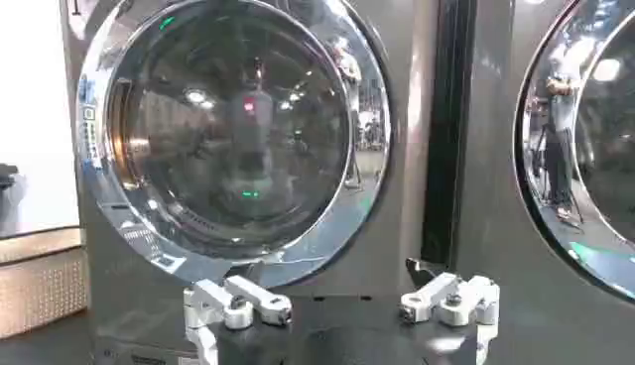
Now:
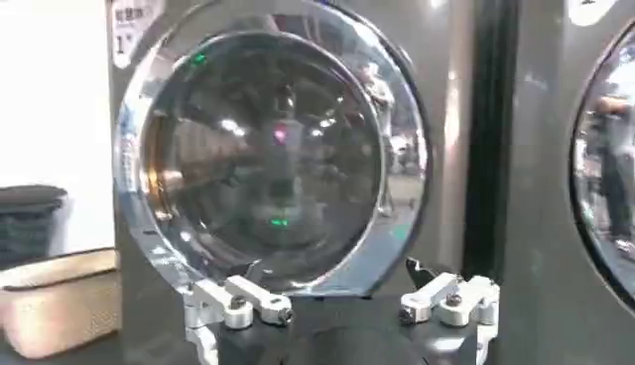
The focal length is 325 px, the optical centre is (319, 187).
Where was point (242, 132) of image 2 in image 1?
[210, 104]
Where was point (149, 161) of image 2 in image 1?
[114, 131]
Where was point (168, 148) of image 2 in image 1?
[134, 117]
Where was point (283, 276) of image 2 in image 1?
[252, 244]
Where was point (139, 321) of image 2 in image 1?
[110, 295]
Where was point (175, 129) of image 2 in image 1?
[140, 98]
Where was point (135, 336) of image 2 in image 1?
[106, 309]
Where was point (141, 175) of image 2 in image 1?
[106, 145]
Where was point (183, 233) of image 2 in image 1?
[151, 202]
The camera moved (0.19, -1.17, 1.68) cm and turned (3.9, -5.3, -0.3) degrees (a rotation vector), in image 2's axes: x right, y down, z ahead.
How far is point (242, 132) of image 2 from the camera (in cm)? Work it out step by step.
Same point in image 1: (210, 104)
Lens distortion: small
Without the rotation = (210, 104) rotated by (-3.9, 5.3, 0.3) degrees = (244, 129)
Shift in y = 129 - 132 = -3 px, too small to triangulate
Depth ≈ 57.8 cm
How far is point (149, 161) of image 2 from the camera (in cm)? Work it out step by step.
Same point in image 1: (114, 131)
Lens distortion: small
Without the rotation = (114, 131) rotated by (-3.9, 5.3, 0.3) degrees = (156, 155)
Shift in x = 156 - 149 = 7 px, too small to triangulate
Depth ≈ 55.9 cm
